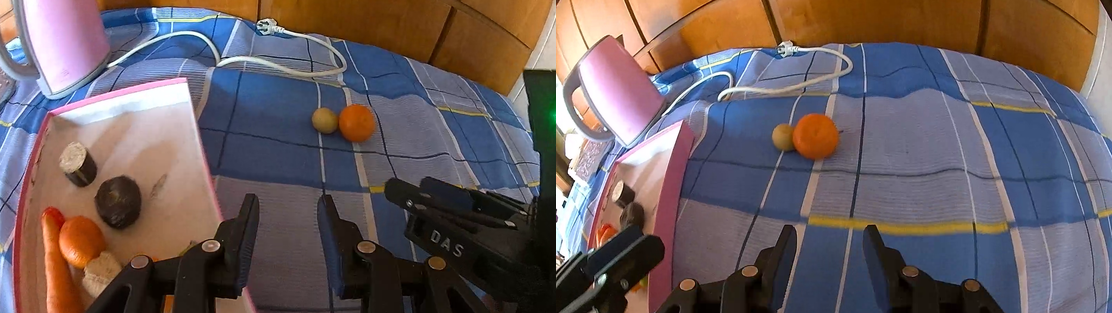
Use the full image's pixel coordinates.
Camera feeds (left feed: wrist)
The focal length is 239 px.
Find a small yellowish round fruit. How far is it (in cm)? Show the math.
Pixel: (324, 119)
Endpoints: (311, 120), (338, 120)
Apparent span = 338 − 311 = 27 px
Actual span ≈ 2.8 cm
Depth = focal length × actual span / apparent span = 239 × 2.8 / 27 = 24.8 cm
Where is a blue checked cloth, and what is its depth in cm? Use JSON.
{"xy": [274, 116], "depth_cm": 25.7}
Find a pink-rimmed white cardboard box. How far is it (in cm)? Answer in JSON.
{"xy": [172, 139], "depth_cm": 21.0}
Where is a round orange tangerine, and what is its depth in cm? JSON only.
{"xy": [357, 122], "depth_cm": 23.3}
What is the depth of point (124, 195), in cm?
14.2
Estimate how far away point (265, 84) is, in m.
0.28
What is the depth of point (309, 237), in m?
0.17
